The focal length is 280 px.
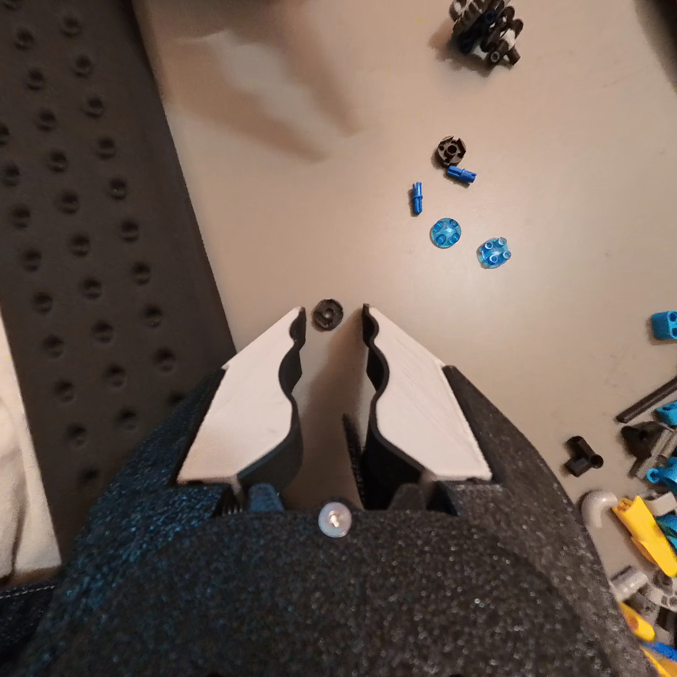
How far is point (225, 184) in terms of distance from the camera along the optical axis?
0.159 metres

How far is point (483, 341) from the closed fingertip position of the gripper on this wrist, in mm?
83

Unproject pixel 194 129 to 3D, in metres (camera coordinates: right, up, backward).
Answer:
(-0.081, 0.118, -0.160)

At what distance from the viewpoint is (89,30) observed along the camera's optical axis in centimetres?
14.1

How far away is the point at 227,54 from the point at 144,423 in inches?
8.13

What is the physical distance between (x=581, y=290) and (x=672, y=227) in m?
0.067

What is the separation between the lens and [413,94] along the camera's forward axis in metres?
0.165

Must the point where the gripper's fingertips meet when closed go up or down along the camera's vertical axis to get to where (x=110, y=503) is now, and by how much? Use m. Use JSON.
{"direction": "down", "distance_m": 0.049}

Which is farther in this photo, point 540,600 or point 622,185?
point 622,185

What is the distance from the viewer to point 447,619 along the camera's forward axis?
0.133ft

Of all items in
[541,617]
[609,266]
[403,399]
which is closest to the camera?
[541,617]

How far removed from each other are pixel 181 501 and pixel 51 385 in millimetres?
123

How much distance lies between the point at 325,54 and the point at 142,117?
10.8cm

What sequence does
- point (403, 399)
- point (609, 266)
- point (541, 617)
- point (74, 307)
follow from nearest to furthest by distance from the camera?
point (541, 617) < point (403, 399) < point (74, 307) < point (609, 266)

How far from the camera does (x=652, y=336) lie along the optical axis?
0.160 meters

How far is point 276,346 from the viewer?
0.339 ft

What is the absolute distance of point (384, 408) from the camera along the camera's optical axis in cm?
7.8

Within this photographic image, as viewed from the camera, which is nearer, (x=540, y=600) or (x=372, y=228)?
(x=540, y=600)

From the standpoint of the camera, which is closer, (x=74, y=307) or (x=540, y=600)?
(x=540, y=600)

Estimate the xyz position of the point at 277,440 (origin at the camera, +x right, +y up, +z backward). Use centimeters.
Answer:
(-1.5, -2.5, -7.0)

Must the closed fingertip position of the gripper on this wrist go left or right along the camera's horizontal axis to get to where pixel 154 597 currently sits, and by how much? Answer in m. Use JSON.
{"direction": "left", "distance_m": 0.027}

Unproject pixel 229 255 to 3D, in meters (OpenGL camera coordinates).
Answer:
(-0.060, 0.046, -0.157)

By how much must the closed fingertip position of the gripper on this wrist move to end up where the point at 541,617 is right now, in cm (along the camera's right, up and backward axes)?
(3.0, -5.5, 11.2)

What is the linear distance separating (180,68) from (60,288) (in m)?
0.139

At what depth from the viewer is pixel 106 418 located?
0.427ft

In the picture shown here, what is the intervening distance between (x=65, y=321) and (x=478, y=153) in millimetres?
232

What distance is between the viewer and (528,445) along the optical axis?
0.069m
